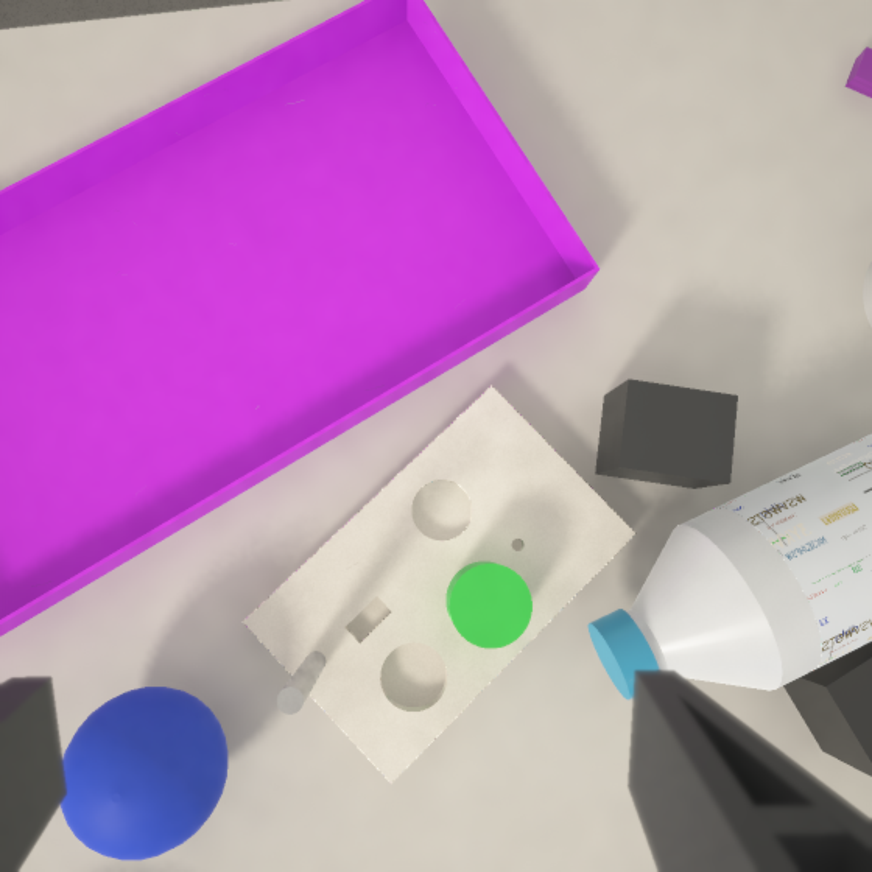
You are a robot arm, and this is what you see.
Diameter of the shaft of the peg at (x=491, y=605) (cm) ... 3 cm
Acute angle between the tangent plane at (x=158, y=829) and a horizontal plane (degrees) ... 37°
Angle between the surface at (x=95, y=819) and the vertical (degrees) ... 69°
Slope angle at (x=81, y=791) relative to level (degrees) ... 26°
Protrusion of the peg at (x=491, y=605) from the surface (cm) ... 2 cm
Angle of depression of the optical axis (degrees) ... 82°
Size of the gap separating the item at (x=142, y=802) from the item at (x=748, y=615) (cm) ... 14 cm
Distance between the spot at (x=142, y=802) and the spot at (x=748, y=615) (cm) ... 21 cm
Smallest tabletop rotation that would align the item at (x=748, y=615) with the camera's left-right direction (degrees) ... 24°
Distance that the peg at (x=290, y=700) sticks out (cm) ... 7 cm
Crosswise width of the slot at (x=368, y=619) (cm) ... 1 cm
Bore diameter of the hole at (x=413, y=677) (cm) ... 3 cm
